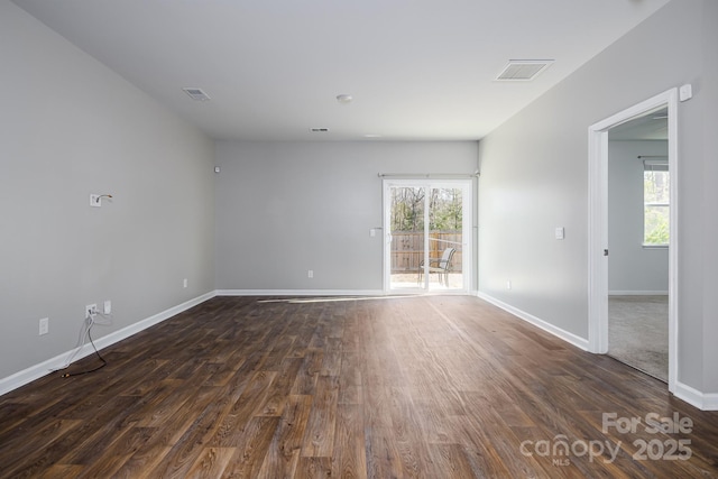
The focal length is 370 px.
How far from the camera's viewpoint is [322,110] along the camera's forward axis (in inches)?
187

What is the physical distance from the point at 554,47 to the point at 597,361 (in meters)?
2.64

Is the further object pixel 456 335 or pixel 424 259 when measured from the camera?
pixel 424 259

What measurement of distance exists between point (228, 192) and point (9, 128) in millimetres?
3839

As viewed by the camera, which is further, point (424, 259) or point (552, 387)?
point (424, 259)

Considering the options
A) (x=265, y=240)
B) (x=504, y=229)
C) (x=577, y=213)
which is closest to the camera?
(x=577, y=213)

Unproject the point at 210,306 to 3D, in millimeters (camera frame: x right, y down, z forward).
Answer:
(-2149, 973, 5410)

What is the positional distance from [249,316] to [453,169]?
4064 mm

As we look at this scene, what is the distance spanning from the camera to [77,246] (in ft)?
10.4

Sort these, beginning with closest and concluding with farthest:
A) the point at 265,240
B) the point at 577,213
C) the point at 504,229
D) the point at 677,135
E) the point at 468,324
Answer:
the point at 677,135
the point at 577,213
the point at 468,324
the point at 504,229
the point at 265,240

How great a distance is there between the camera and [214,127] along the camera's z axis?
5.55 metres

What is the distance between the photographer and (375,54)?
3.26 m

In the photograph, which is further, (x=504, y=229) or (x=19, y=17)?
(x=504, y=229)

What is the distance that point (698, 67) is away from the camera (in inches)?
90.4

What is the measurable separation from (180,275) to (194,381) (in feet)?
9.04

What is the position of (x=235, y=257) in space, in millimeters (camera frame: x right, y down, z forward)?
(-2101, 304, 6344)

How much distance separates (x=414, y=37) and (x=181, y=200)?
371cm

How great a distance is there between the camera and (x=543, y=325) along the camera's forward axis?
4.16m

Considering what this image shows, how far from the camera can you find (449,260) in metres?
6.52

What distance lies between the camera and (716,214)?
7.34 feet

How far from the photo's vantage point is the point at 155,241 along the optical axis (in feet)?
14.5

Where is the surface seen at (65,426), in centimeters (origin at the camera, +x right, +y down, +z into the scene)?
(-160, 102, 204)

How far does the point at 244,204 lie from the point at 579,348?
5.18 meters
